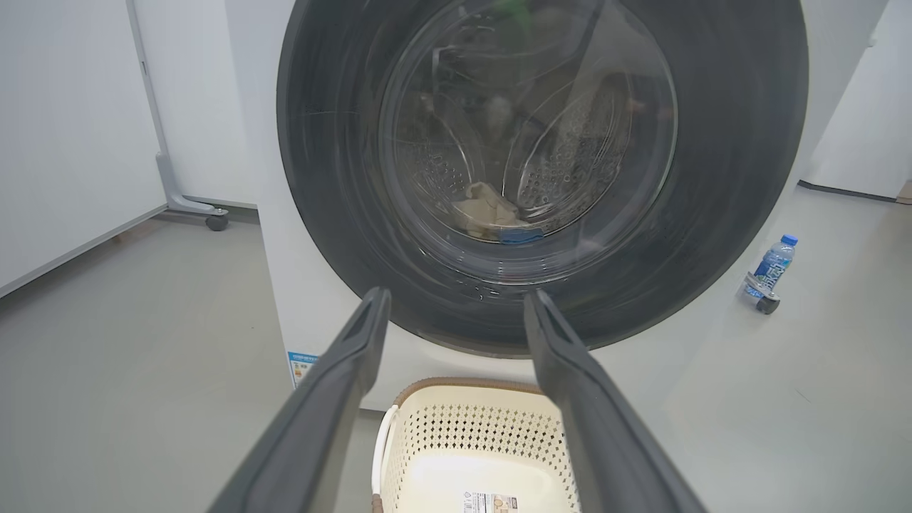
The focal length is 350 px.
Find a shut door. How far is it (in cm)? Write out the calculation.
Position in the image: (712, 179)
Edges: (286, 179), (786, 179)
Size in pixels = 786 - 286 = 500 px
Real size ≈ 47.0 cm
Depth = focal length · real size / size in pixels = 350 · 47.0 / 500 = 32.9 cm
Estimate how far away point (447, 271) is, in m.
0.422
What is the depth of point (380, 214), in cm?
39.4
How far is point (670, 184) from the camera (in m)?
0.363
